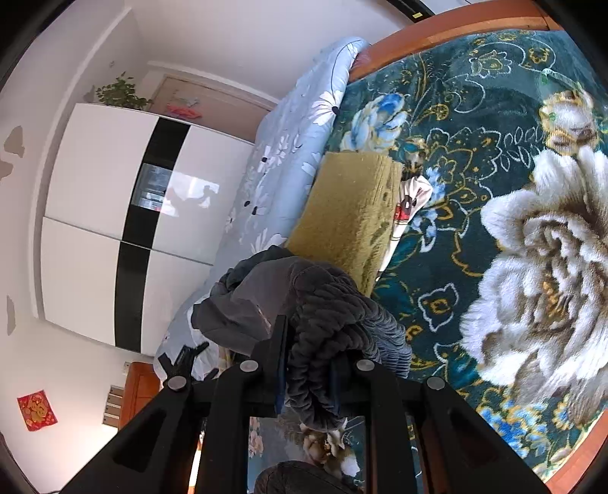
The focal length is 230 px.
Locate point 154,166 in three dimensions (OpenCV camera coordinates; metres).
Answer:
(-1.131, -0.709, 1.411)

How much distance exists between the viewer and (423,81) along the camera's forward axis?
29.1cm

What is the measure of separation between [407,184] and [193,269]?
1807 millimetres

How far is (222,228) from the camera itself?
1.753m

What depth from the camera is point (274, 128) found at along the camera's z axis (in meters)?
0.956

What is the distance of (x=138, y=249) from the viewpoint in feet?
4.999

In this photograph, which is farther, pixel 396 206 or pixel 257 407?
pixel 396 206

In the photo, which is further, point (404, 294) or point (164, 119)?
point (164, 119)

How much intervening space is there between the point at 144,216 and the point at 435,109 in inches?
74.05

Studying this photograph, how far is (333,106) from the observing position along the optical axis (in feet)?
1.756

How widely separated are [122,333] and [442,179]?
2.434 metres

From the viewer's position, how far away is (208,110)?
2.381 meters

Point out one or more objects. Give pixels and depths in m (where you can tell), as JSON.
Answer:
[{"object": "pale-blue flowered quilt", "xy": [288, 151]}, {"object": "white wardrobe", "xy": [95, 189]}, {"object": "blanket", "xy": [512, 247]}, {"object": "white printed cloth", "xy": [410, 205], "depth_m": 0.284}, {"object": "folded olive towel", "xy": [350, 212], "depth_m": 0.312}]

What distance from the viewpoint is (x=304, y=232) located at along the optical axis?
423mm

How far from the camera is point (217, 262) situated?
56.02 inches

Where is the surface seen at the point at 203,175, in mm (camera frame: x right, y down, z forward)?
(-759, -640, 1583)

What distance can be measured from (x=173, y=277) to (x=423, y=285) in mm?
1881

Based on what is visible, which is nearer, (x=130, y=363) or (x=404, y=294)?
(x=404, y=294)
